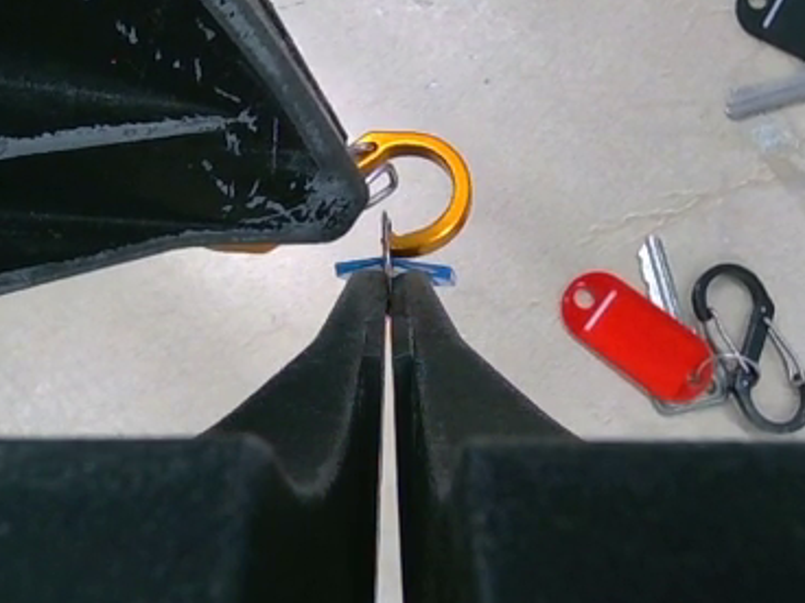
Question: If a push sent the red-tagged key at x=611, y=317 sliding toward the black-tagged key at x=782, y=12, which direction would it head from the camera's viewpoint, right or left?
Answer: right

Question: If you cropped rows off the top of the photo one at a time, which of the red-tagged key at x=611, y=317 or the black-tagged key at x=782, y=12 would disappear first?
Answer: the black-tagged key

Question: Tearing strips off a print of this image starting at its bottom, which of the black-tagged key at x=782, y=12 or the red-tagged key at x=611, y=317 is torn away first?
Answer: the red-tagged key

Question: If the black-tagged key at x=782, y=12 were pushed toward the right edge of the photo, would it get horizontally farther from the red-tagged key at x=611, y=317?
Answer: yes

